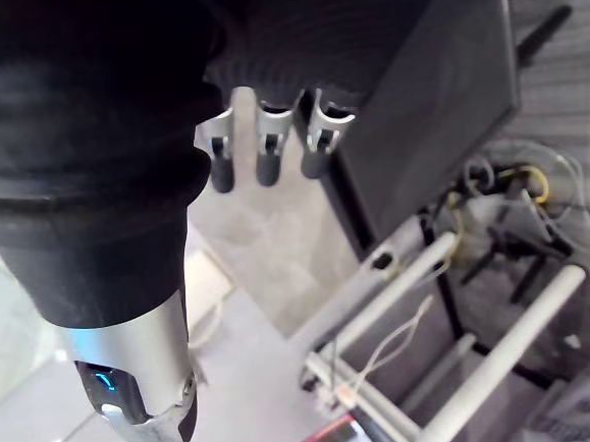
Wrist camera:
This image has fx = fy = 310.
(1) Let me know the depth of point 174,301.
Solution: About 7.2 centimeters.
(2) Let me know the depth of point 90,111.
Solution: About 4.0 centimeters.
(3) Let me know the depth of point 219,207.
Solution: About 30.4 centimeters.
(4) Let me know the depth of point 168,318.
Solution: About 7.1 centimeters.
